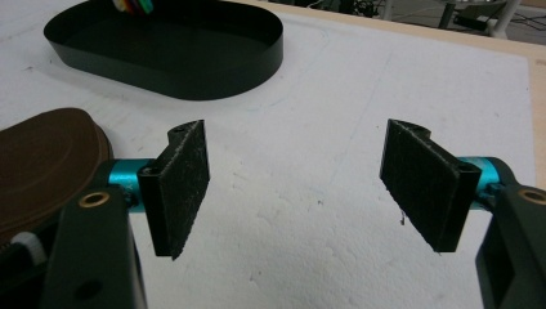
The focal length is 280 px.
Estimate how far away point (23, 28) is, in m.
0.40
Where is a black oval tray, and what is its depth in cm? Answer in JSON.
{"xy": [200, 54], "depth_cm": 32.0}
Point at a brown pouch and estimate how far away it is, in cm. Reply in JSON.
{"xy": [56, 146], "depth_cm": 19.4}
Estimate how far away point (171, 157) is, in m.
0.08
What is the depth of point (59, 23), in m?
0.35
